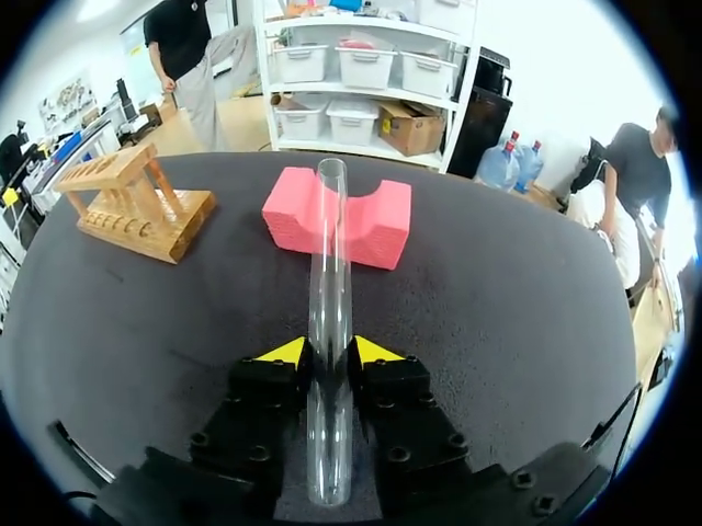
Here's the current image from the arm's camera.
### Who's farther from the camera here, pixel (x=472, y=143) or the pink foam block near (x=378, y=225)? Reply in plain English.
That would be pixel (x=472, y=143).

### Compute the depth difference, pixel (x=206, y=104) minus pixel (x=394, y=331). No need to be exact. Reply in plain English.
About 0.90 meters further away.

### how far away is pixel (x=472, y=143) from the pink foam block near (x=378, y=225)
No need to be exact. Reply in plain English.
I'd say 1.60 meters.

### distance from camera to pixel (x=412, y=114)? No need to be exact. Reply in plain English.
It's about 1.13 meters away.

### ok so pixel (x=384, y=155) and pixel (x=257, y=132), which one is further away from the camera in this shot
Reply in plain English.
Pixel (x=257, y=132) is further.

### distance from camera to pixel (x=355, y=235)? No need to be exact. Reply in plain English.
About 0.13 meters from the camera.

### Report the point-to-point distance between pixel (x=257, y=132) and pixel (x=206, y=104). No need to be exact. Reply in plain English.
Straight line: 0.86 meters.

